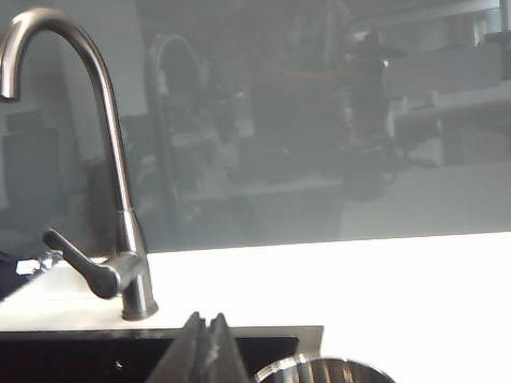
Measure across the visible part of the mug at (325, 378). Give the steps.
Physical size ≈ 7.5 cm
Endpoints: (254, 378), (390, 378)
Size in the image = 390 − 254 = 136 px
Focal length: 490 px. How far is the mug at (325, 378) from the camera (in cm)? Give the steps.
Distance from the camera = focal length × physical size / size in the image = 490 × 7.5 / 136 = 27.0 cm
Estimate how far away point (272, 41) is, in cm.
63.6
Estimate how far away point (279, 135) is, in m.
0.65
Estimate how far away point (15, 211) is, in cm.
76.3
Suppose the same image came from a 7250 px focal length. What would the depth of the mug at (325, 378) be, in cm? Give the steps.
Distance from the camera = focal length × physical size / size in the image = 7250 × 7.5 / 136 = 399.8 cm
